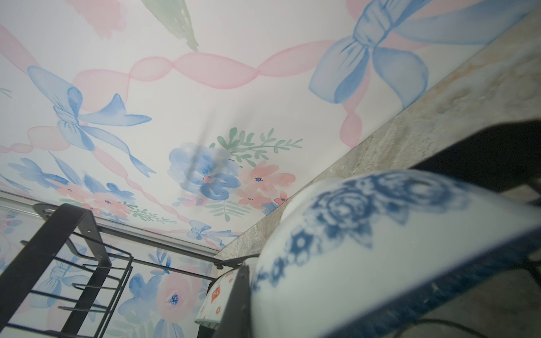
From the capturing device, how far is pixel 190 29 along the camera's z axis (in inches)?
7.26

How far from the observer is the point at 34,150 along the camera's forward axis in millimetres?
365

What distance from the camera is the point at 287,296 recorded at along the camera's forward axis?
0.181ft

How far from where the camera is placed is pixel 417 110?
18.0cm

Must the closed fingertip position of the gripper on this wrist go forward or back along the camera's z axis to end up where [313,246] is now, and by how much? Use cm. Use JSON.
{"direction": "back", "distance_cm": 3.8}

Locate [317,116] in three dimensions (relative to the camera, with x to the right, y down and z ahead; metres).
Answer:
(0.075, -0.061, 0.233)

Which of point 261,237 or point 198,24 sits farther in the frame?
point 261,237

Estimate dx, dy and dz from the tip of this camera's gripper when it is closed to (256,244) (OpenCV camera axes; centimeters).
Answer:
(0.2, 9.6, 30.2)

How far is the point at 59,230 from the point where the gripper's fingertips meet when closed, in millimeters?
146

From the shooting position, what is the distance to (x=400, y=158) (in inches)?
6.99

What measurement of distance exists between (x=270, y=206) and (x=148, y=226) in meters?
0.41

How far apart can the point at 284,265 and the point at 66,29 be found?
0.30 m

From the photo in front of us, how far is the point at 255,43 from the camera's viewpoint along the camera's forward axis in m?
0.18

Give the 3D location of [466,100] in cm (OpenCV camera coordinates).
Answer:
(16.4, -5.0, 14.7)

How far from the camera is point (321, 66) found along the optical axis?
191 millimetres

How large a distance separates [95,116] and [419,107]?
408 millimetres

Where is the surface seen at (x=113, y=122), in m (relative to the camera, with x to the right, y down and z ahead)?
(-0.215, -0.068, 0.287)

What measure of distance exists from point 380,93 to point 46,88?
0.42 meters

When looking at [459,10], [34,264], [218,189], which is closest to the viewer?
[34,264]

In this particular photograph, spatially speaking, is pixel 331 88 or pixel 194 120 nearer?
pixel 331 88

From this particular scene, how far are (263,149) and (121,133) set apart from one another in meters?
0.23

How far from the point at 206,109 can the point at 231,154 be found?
0.262 ft

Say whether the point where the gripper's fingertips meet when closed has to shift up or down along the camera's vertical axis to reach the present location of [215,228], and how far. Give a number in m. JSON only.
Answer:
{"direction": "down", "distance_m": 0.104}

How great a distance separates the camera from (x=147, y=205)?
0.48 m

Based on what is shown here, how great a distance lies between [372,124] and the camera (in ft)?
0.74

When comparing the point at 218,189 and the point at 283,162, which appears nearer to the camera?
the point at 283,162

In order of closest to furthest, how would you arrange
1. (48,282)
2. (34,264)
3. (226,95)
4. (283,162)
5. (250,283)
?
1. (250,283)
2. (34,264)
3. (226,95)
4. (283,162)
5. (48,282)
